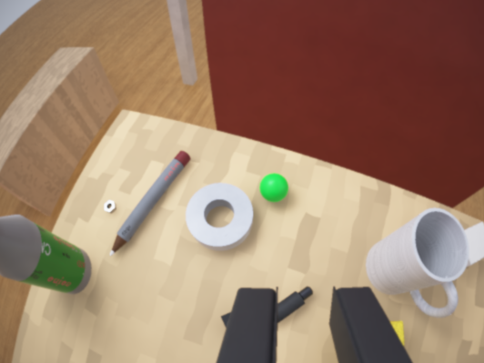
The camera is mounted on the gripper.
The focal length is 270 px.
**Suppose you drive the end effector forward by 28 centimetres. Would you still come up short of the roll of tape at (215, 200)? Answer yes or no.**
no

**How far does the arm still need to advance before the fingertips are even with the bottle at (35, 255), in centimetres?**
6.2 centimetres

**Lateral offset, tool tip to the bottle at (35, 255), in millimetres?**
left by 212 millimetres

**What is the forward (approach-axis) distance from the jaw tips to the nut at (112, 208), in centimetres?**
18.5 centimetres

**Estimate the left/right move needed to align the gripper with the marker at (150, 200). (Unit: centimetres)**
left by 15.2 centimetres

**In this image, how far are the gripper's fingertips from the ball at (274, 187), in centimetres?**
19.7 centimetres

